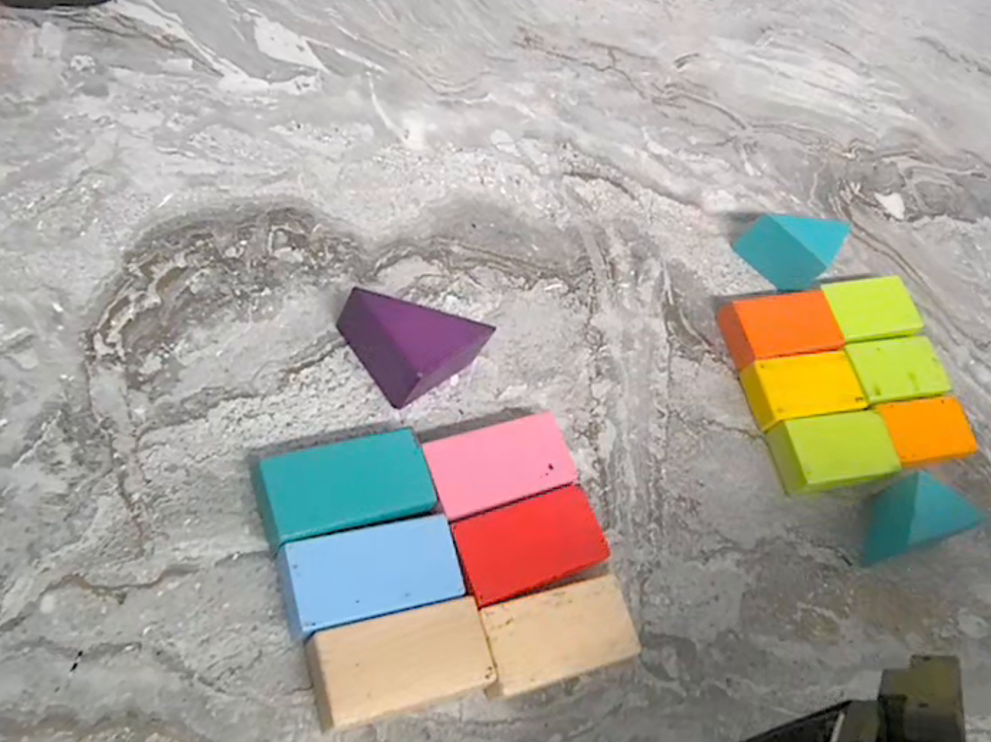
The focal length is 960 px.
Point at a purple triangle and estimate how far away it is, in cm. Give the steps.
Pixel: (419, 341)
Edges: (340, 334), (462, 372)
Size in pixels = sqrt((462 - 340)**2 + (372 - 334)**2) = 128 px
Actual size ~ 5.0 cm
Distance = focal length * actual size / size in pixels = 960 * 5.0 / 128 = 37.5 cm
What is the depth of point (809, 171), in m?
0.54
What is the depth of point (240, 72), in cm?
41.9
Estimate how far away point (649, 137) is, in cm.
50.2
